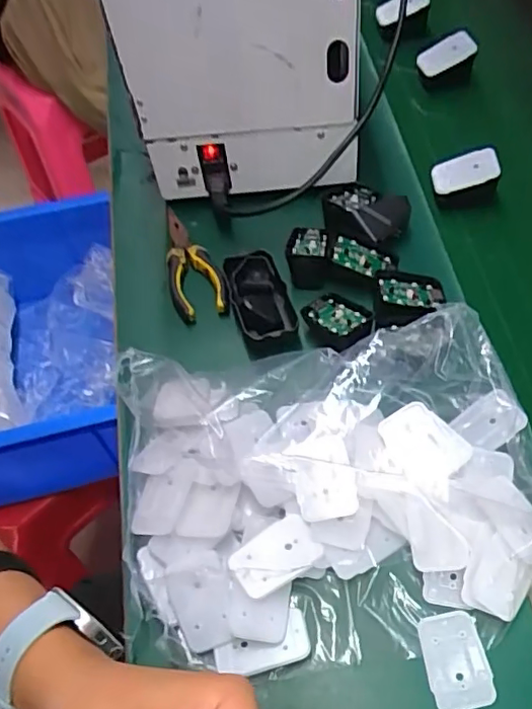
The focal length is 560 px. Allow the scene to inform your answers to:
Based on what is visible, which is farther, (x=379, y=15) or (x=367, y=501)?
(x=379, y=15)

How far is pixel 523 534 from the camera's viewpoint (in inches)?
15.11

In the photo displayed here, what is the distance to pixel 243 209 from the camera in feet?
2.154

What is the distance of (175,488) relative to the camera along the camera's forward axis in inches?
17.56

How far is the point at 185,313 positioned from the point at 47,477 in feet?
1.059

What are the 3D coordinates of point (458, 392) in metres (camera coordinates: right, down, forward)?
(0.165, 0.035, 0.473)

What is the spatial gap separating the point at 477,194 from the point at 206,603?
1.688ft

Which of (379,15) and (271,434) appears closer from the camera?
(271,434)

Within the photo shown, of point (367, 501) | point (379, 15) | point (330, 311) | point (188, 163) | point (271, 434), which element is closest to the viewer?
point (367, 501)

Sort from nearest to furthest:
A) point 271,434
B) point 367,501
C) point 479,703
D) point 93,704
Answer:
point 93,704
point 479,703
point 367,501
point 271,434

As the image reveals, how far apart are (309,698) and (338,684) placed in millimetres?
23

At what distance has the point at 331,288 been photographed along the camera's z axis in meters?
0.592

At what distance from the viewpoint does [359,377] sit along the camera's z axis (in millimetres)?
439

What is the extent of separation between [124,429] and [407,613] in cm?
27.6

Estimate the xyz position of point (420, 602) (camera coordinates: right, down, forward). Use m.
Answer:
(0.115, 0.185, 0.383)

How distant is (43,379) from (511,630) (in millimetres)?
738

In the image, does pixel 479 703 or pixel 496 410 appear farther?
pixel 496 410

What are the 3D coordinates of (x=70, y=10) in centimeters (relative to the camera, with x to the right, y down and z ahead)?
(-32.8, -56.9, 125.2)

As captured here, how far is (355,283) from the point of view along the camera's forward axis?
58.5cm

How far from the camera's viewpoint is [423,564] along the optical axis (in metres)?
0.389

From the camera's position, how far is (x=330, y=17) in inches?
22.34

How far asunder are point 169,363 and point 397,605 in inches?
10.96

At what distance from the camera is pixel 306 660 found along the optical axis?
363mm
